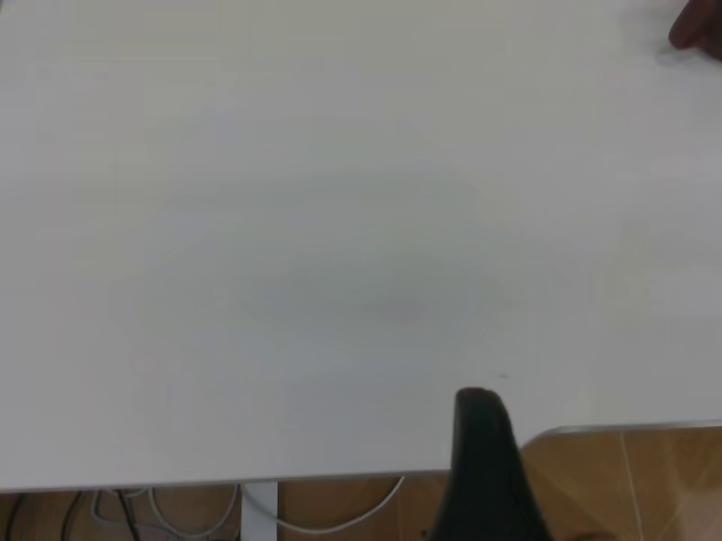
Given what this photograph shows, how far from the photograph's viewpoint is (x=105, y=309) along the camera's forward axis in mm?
498

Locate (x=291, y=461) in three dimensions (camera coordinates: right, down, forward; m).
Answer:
(-0.050, 0.120, 0.453)

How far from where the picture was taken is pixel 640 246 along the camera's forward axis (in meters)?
0.51

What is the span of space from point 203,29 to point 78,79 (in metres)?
0.11

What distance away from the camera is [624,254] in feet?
1.67

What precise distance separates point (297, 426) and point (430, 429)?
367 mm

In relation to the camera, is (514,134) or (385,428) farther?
(514,134)

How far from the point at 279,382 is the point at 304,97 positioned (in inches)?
9.56

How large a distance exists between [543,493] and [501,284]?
808 mm

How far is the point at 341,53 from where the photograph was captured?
0.59 metres

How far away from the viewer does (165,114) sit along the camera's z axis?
56.8 centimetres

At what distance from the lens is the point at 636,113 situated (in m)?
0.56

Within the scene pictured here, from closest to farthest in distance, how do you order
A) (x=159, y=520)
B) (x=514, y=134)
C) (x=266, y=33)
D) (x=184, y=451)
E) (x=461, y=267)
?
(x=184, y=451)
(x=461, y=267)
(x=514, y=134)
(x=266, y=33)
(x=159, y=520)

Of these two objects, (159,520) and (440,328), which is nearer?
(440,328)

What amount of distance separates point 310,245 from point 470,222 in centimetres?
12.2

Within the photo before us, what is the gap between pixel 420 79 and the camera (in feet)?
1.90

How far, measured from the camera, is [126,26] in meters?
0.61

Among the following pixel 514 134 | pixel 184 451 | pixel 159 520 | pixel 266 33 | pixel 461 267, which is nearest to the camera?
pixel 184 451

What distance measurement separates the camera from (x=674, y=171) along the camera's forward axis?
1.758 ft

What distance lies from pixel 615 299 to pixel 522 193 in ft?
0.34

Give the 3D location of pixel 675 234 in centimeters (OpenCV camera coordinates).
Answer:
(22.6, -3.2, 51.4)

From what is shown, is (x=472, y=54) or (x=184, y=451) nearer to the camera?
(x=184, y=451)

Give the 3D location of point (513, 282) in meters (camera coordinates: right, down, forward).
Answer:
(0.105, 0.003, 0.501)
